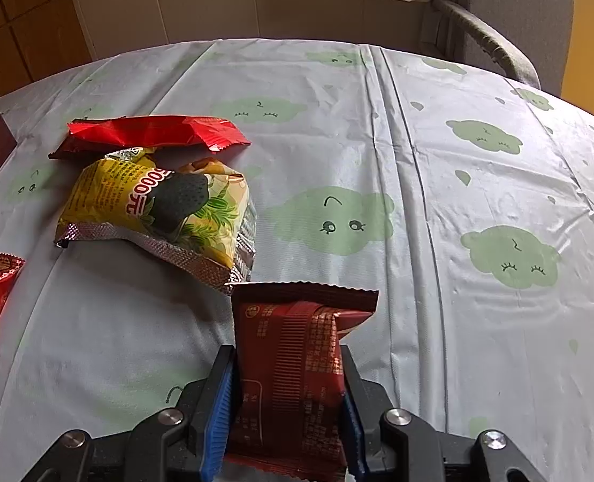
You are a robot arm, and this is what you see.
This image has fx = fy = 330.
more distant: the surface at x=366, y=270 or the surface at x=440, y=114	surface at x=440, y=114
depth to the surface at x=478, y=101 (meters)	0.26
camera distance difference the surface at x=259, y=18 vs the surface at x=22, y=114 (meters)	0.74
